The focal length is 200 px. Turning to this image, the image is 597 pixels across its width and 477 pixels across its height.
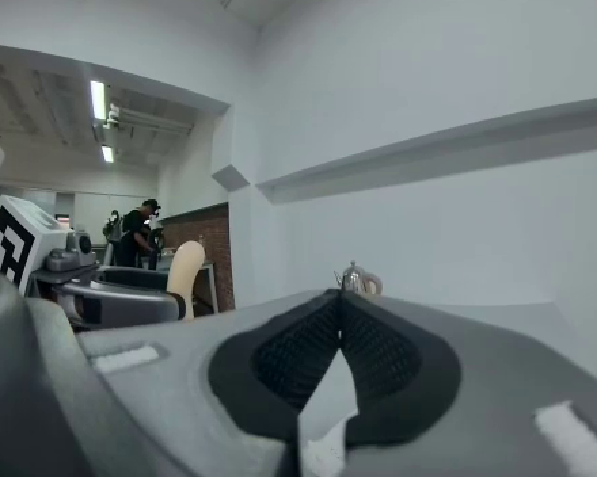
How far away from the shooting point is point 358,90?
2.374 ft

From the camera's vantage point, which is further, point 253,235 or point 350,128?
point 253,235

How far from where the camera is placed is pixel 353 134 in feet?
2.553

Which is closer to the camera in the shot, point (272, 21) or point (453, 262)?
point (453, 262)

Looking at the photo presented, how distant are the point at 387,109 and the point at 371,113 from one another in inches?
2.95

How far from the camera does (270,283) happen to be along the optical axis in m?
1.496

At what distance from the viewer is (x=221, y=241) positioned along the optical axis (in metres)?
2.321

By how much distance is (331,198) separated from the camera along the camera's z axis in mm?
1090

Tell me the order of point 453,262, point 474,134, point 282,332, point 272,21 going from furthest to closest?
1. point 272,21
2. point 453,262
3. point 474,134
4. point 282,332

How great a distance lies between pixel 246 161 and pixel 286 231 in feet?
1.795

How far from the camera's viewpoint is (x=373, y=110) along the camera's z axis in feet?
2.264

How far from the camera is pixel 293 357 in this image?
82 millimetres

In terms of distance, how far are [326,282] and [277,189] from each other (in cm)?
71.1

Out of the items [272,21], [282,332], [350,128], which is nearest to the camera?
[282,332]

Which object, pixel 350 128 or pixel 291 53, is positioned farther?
pixel 291 53

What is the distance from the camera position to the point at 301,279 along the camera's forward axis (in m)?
1.350

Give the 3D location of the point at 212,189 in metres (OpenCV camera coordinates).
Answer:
(-0.950, -0.505, 2.184)

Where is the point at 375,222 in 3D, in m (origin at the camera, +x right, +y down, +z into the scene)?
(0.356, -0.065, 0.918)

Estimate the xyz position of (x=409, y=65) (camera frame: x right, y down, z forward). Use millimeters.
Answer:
(412, -665, 542)

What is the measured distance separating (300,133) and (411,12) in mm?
821

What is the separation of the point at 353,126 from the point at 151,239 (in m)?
1.758

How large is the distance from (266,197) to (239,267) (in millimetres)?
563

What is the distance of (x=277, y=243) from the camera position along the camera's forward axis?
4.893 ft
